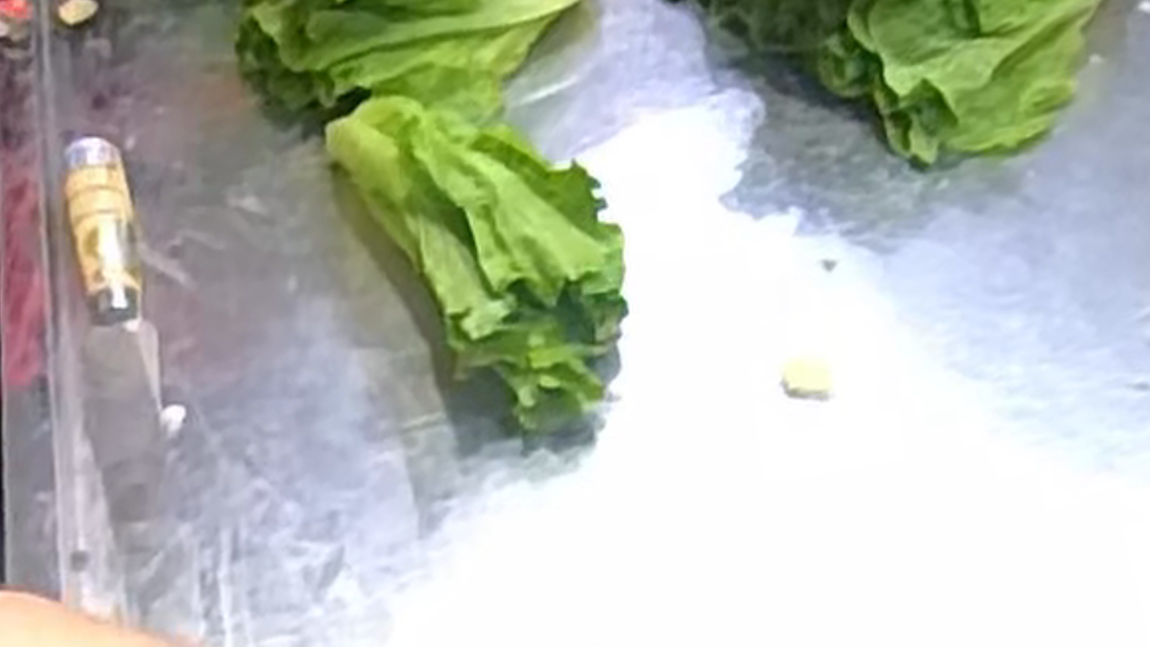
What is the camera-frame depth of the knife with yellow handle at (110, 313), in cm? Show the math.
Opposite edges: (93, 135), (138, 446)
Actual size across the line of sight ≈ 12.7 cm
Size in the image = sqrt((138 - 93)^2 + (446 - 135)^2) = 314 px
Focal length ≈ 1520 px
Distance from the camera = focal length * actual size / size in the image = 1520 * 12.7 / 314 = 61.5 cm
